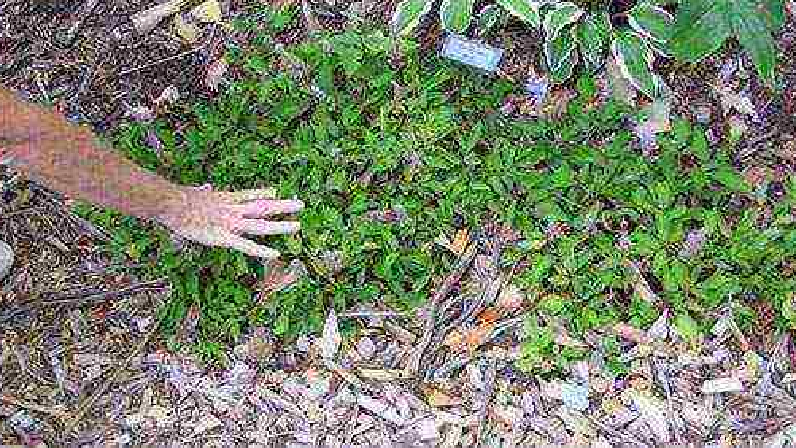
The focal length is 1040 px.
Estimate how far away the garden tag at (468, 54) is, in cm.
276.6
